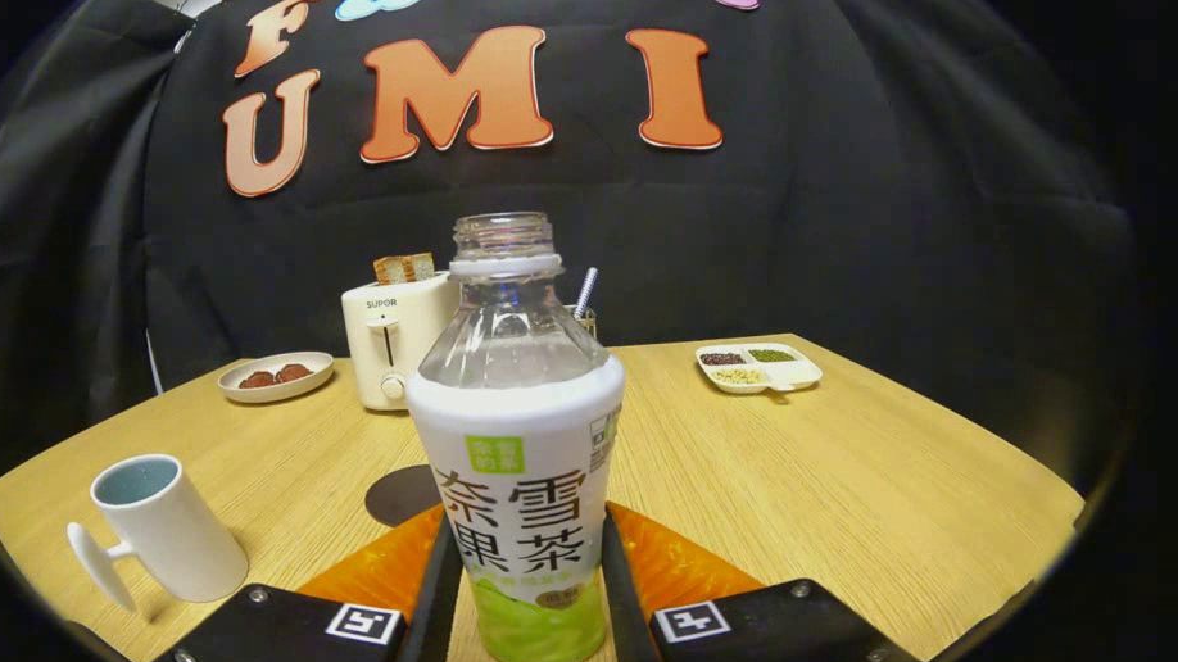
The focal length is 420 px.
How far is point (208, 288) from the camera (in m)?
0.691
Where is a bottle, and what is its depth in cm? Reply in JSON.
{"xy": [517, 379], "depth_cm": 8.8}
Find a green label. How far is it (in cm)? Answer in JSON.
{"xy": [495, 453], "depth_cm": 8.7}
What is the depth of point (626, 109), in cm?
55.0
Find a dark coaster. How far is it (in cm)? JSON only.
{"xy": [403, 494], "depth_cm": 26.9}
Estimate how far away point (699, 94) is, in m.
0.531
